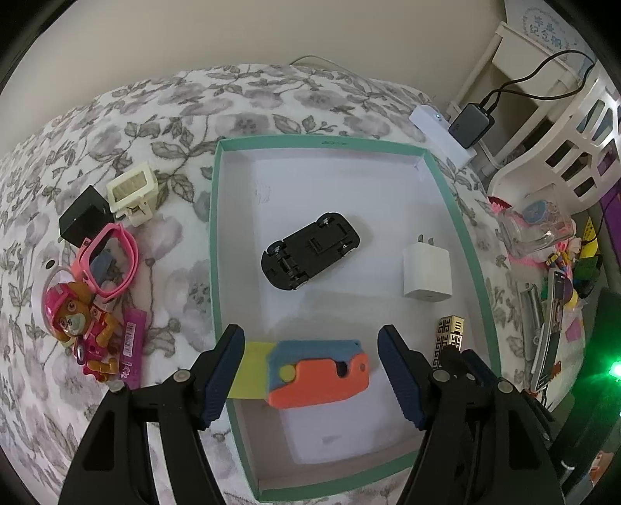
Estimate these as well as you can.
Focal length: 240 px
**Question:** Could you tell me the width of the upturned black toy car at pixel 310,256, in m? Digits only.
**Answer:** 0.034

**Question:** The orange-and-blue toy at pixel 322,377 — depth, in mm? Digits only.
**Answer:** 135

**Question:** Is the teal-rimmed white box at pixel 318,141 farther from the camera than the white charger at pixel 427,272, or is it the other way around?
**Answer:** teal-rimmed white box

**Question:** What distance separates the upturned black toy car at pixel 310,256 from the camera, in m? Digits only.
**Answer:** 0.167

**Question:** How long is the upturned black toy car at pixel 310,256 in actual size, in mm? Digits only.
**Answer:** 75

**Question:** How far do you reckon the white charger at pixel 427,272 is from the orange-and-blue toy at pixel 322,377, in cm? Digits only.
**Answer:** 11.5

